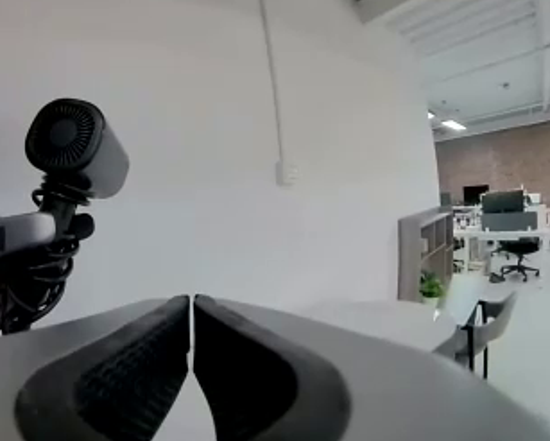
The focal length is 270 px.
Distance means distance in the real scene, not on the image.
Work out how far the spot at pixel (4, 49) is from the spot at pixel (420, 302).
2.367m
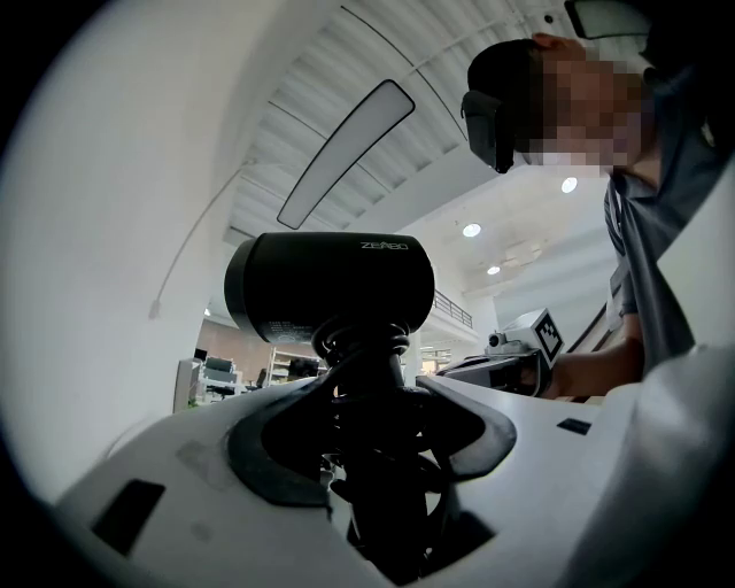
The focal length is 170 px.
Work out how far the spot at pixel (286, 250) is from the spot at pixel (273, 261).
0.011m
